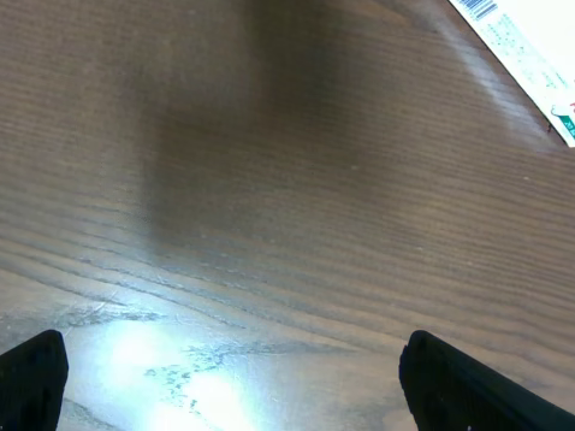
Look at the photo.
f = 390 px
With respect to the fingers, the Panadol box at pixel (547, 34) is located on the right.
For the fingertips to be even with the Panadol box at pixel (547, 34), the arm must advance 0.172m.
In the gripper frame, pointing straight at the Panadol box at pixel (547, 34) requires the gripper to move up.
